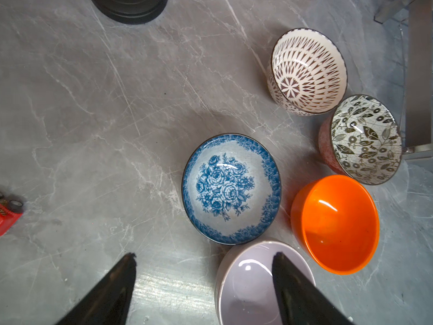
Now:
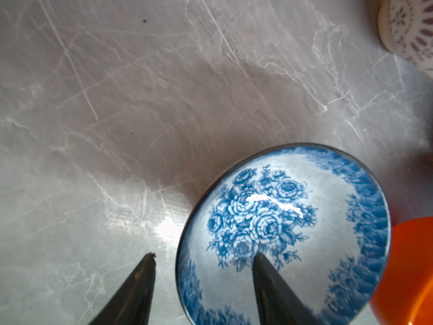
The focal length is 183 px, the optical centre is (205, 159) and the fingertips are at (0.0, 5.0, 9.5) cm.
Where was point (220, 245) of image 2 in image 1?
[204, 201]
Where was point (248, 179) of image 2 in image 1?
[216, 162]
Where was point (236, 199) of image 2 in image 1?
[211, 175]
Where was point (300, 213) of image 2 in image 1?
[246, 182]
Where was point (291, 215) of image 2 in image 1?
[242, 184]
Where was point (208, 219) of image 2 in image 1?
[196, 182]
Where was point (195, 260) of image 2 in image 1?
[190, 202]
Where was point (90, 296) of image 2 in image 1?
[124, 242]
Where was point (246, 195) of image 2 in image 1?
[216, 173]
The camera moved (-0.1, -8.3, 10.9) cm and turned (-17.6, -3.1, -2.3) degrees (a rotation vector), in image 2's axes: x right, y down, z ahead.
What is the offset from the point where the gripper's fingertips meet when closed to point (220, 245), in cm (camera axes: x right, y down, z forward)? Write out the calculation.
Match in image 1: (204, 201)
Lens distortion: small
Without the rotation = (204, 201) rotated by (17.6, 3.1, 2.3) degrees = (213, 144)
Shift in y = 144 − 245 = -101 px
Pixels from centre = 144 − 159 = -15 px
Depth = (focal length × move down − pixels from centre × move ahead) ÷ shift = (183 × (-8.3) − (-15) × 10.9) ÷ (-101) = (-1518.9 − (-163.5)) ÷ (-101) = -1355.4 ÷ (-101) = 13.4 cm
Right of the camera ≈ 1.1 cm
Down from the camera ≈ 5.9 cm
From the fingertips = (right, down, depth) − fingertips = (1.1, 5.9, 13.4) − (0.0, 5.0, 9.5) = (1.1, 0.9, 3.9) cm
Is that point where the fingertips would close? no
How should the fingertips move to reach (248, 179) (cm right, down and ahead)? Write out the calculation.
Match in image 1: (216, 162)
Lens distortion: small
Without the rotation = (216, 162) rotated by (17.6, 3.1, 2.3) degrees = (228, 105)
Shift in y = 105 − 179 = -74 px
Pixels from centre = 105 − 159 = -54 px
Depth = (focal length × move down − pixels from centre × move ahead) ÷ shift = (183 × (-8.3) − (-54) × 10.9) ÷ (-74) = (-1518.9 − (-588.6)) ÷ (-74) = -930.3 ÷ (-74) = 12.6 cm
Right of the camera = (x − centre x) × depth ÷ focal length = (248 − 205) × 12.6 ÷ 183 = 3.0 cm
Down from the camera = (y − centre y) × depth ÷ focal length = (179 − 159) × 12.6 ÷ 183 = 1.4 cm
From the fingertips = (right, down, depth) − fingertips = (3.0, 1.4, 12.6) − (0.0, 5.0, 9.5) = (3.0, -3.6, 3.1) cm
Is that point where the fingertips would close? no
